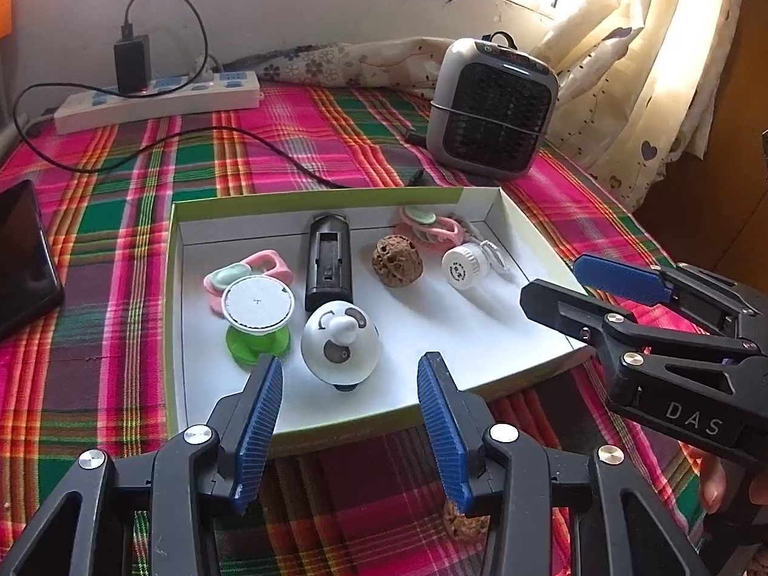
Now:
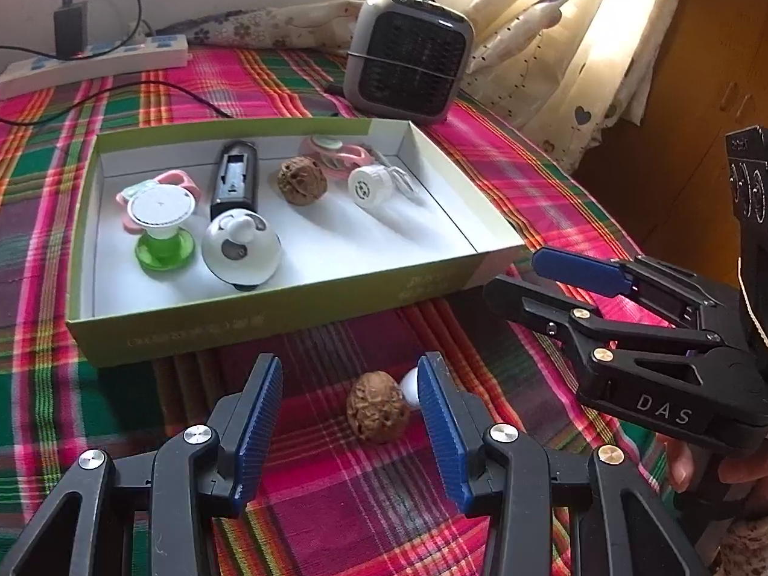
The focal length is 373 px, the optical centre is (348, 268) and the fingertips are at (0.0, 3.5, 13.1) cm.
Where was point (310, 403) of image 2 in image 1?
[406, 502]
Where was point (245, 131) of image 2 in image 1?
[335, 201]
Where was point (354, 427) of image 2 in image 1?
[449, 529]
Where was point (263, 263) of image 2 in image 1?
[363, 362]
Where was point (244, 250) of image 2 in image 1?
[346, 352]
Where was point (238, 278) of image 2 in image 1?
[339, 379]
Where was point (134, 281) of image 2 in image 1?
[227, 374]
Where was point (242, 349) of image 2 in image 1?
[342, 451]
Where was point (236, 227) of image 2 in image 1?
[339, 328]
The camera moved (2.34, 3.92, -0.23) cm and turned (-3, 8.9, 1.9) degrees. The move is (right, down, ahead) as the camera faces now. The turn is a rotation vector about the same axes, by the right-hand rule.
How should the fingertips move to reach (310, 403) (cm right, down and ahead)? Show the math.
Same point in image 1: (406, 502)
Lens distortion: too large to triangulate
Estimated depth ≈ 15.2 cm
Right of the camera ≈ -1.6 cm
Down from the camera ≈ 5.8 cm
Offset = (right, down, depth) - fingertips = (-1.6, 5.8, 15.2) - (0.0, 3.5, 13.1) = (-1.6, 2.3, 2.1) cm
Would the fingertips close on that exact spot? no
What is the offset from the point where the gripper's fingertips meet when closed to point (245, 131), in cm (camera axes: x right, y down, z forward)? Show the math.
Same point in image 1: (335, 201)
Lens distortion: too large to triangulate
Estimated depth ≈ 23.5 cm
Right of the camera ≈ -7.0 cm
Down from the camera ≈ -9.3 cm
Offset = (right, down, depth) - fingertips = (-7.0, -9.3, 23.5) - (0.0, 3.5, 13.1) = (-7.0, -12.8, 10.4) cm
Would the fingertips close on that exact spot? no
